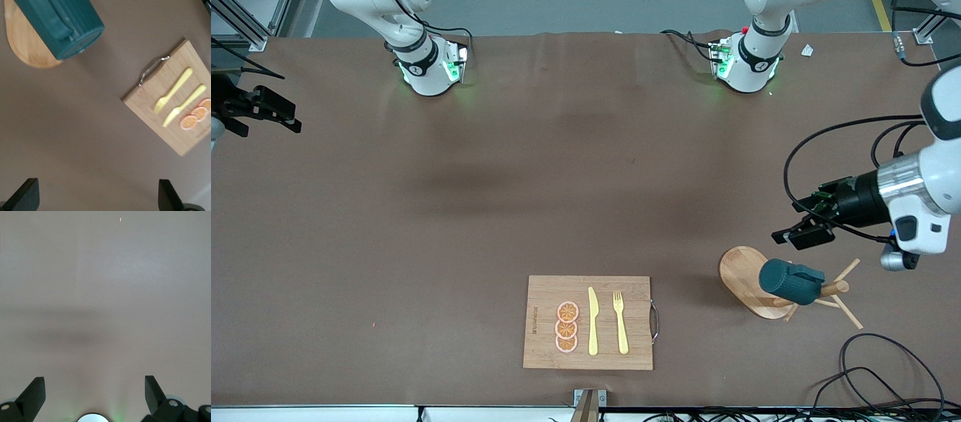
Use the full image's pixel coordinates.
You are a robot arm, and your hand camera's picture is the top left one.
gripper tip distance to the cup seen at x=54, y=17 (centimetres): 17.7
